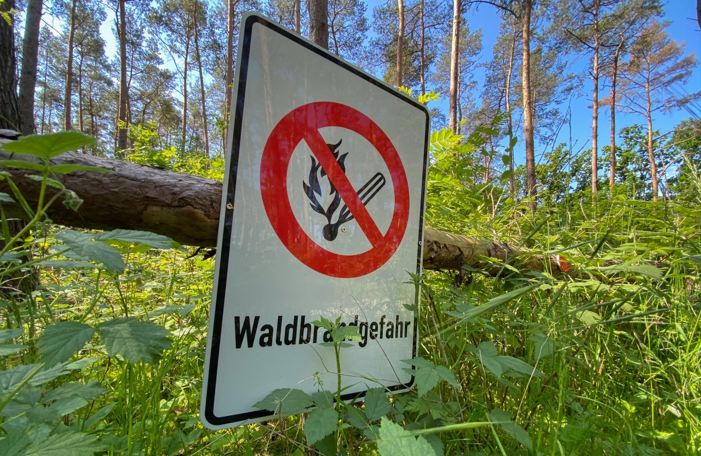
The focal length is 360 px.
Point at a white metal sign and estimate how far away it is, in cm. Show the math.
Position in the image: (312, 229)
Opposite edges: (270, 416), (327, 52)
Span in the image = √((327 - 270)² + (416 - 52)²) = 368 px
Real span ≈ 57.0 cm
Distance from the camera = focal length × real span / span in the image = 360 × 57.0 / 368 = 55.8 cm
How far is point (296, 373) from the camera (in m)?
0.512
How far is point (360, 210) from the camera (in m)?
0.614
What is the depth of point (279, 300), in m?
0.511
